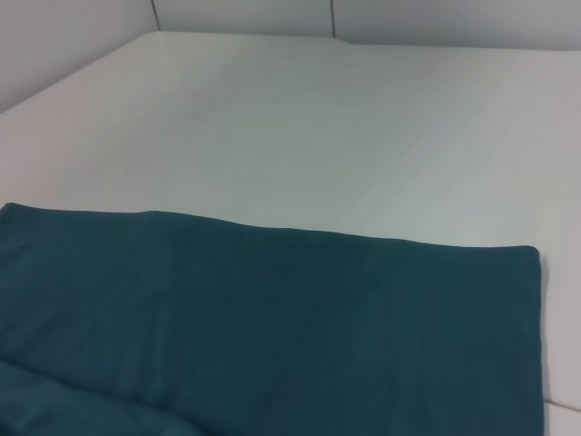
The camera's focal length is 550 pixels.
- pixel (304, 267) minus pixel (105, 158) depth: -8.1 inches
